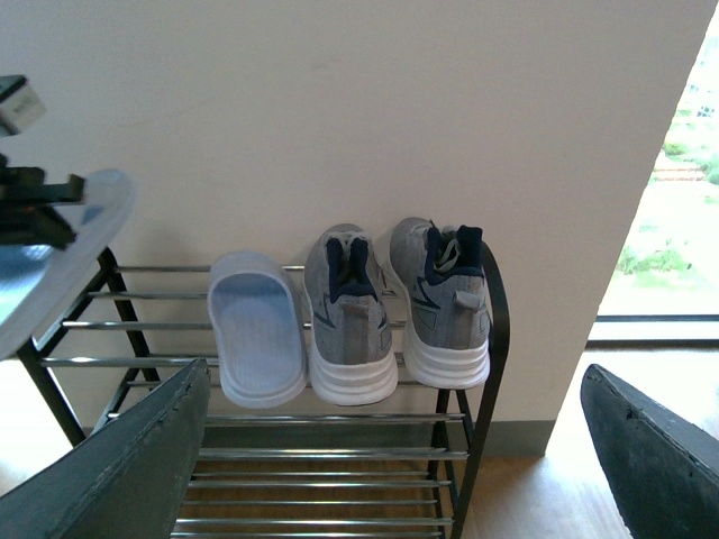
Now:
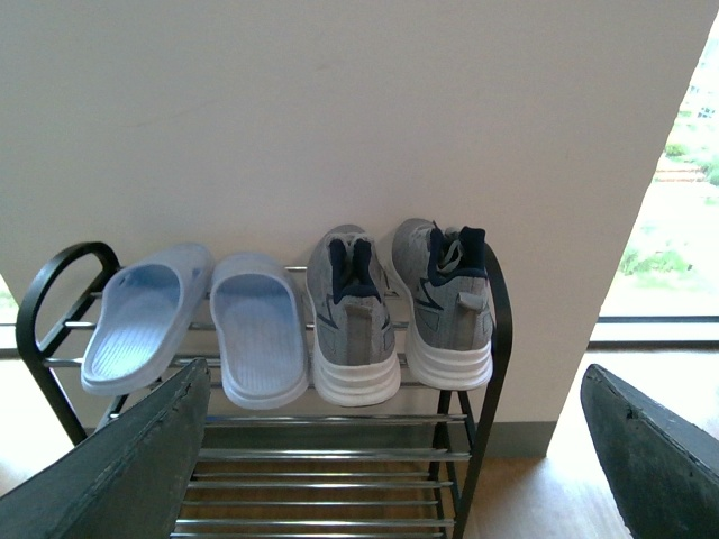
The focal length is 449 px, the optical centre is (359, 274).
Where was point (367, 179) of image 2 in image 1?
[365, 178]
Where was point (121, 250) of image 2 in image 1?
[119, 250]
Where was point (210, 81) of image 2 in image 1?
[207, 80]
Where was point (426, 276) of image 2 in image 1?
[423, 275]
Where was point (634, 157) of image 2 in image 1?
[632, 156]
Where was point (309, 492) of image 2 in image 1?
[307, 491]
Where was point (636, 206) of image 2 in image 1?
[634, 204]
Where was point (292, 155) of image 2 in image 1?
[290, 154]
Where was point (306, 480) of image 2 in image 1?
[304, 479]
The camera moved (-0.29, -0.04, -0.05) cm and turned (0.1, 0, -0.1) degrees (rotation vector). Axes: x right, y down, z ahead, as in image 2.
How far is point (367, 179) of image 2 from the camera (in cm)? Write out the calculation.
In image 1: (365, 178)
Lens distortion: small
With the camera's turn undone = (365, 178) rotated by (-0.1, 0, 0.1) degrees = (365, 179)
Disparity in x = 365 - 367 = -2 px, too small to triangulate
Estimated depth ≈ 58.0 cm
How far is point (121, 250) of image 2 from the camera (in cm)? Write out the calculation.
In image 1: (119, 250)
Lens distortion: small
With the camera's turn undone = (119, 250) rotated by (-0.1, 0, 0.1) degrees = (119, 250)
Disparity in x = 119 - 121 = -2 px, too small to triangulate
Estimated depth ≈ 63.4 cm
